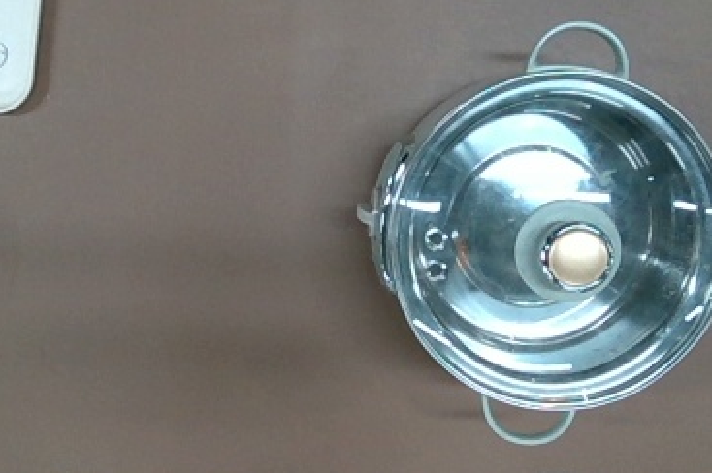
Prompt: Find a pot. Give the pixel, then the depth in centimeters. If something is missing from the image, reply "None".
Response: [563, 258], 48 cm

